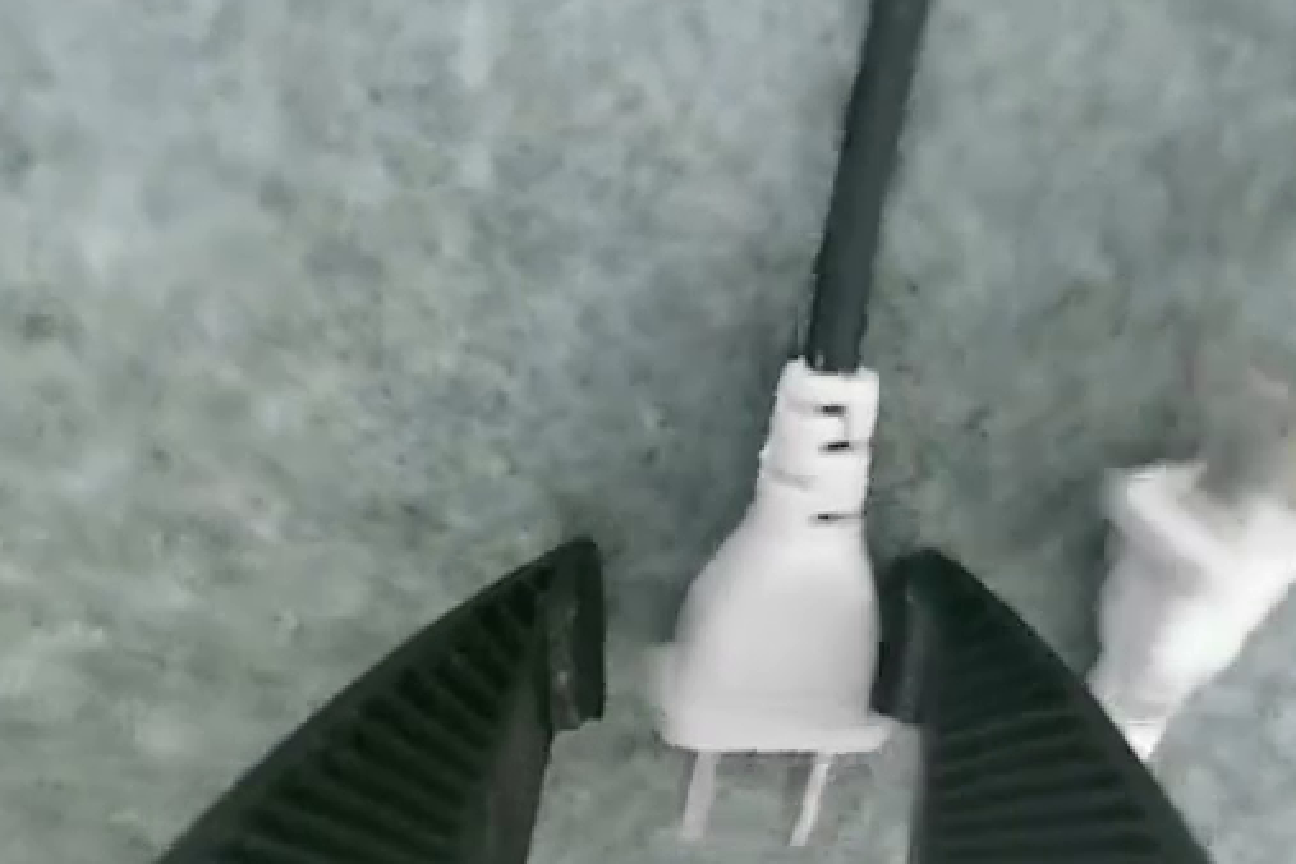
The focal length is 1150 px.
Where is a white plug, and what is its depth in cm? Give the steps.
Pixel: (763, 671)
Endpoints: (683, 606), (875, 600)
Span in the image = sqrt((875 - 683)**2 + (606 - 600)**2) = 192 px
Real span ~ 1.9 cm
Depth = focal length * real span / span in the image = 1150 * 1.9 / 192 = 11.4 cm
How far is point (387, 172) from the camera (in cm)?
10.6
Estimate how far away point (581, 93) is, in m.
0.105
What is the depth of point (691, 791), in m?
0.133
